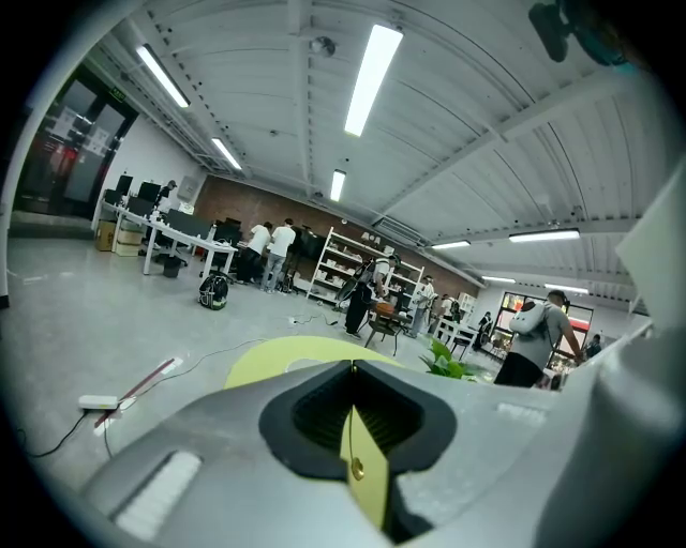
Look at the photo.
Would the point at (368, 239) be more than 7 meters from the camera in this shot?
No.
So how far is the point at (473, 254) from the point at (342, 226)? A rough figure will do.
Around 390 centimeters.
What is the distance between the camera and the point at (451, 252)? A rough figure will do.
Around 447 centimeters.
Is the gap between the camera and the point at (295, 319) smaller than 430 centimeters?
Yes.
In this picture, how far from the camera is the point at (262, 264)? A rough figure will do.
Around 346 centimeters.
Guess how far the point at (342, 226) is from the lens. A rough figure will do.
Around 450 centimeters.
